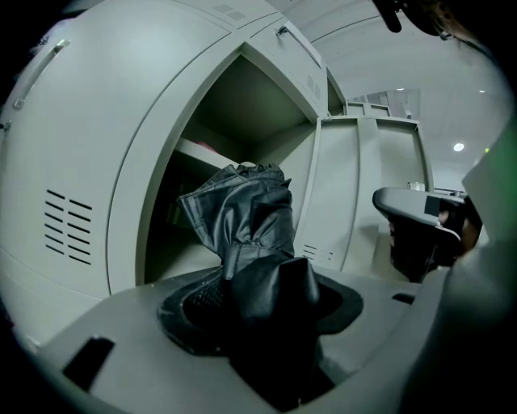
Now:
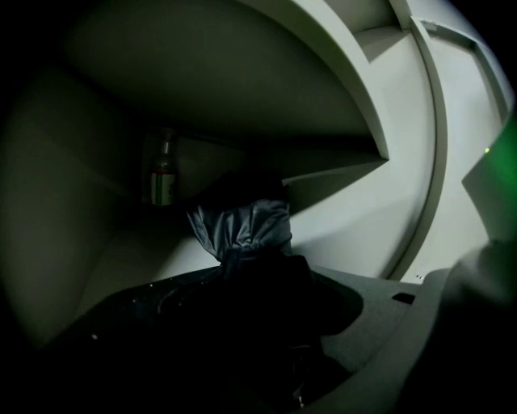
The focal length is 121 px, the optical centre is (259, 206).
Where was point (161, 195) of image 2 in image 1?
[174, 218]
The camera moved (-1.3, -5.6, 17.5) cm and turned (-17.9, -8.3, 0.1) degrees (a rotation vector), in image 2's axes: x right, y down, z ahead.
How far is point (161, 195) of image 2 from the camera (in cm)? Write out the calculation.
Match in image 1: (174, 218)
Lens distortion: too large to triangulate
Depth by eye ~ 25.2 cm
